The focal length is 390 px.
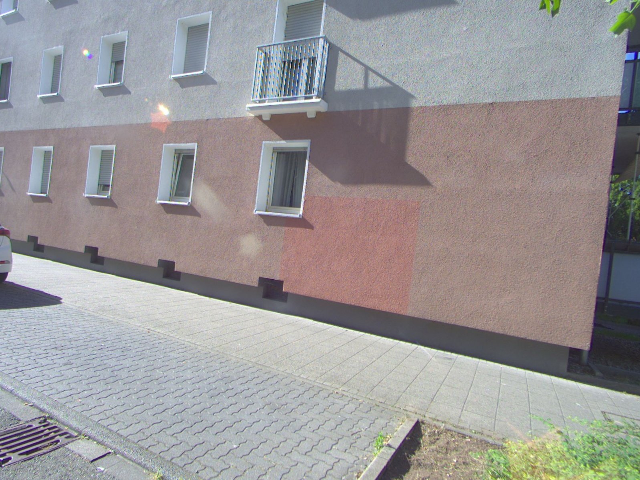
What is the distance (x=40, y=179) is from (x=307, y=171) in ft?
31.3

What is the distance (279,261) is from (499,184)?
3.93 meters

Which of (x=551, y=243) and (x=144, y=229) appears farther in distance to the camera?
(x=144, y=229)

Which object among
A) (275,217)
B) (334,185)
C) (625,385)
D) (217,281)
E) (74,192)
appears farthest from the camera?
(74,192)

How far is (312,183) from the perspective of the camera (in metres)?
7.33

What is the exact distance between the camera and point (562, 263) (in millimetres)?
5615

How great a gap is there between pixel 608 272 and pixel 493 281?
1915mm

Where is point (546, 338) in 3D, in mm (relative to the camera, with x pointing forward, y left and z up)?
(5612, -3111, -1309)

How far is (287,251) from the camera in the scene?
24.6ft

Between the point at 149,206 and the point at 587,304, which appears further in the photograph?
the point at 149,206

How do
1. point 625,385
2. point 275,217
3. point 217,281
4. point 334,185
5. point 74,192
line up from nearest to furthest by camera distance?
point 625,385, point 334,185, point 275,217, point 217,281, point 74,192

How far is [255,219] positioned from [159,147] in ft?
10.8

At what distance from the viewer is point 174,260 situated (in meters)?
8.74

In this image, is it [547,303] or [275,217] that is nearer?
[547,303]

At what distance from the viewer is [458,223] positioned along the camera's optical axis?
20.4 ft

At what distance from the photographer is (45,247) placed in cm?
1133

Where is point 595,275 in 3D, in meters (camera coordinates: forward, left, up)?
(5.44, -3.63, -0.45)

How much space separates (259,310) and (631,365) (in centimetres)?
626

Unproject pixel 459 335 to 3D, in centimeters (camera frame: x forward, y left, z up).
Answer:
(624, -216, -143)

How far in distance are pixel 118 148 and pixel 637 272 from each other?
1087 centimetres

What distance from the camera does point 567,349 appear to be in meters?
5.65

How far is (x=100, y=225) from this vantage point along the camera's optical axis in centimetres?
994

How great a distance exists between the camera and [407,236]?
6540mm
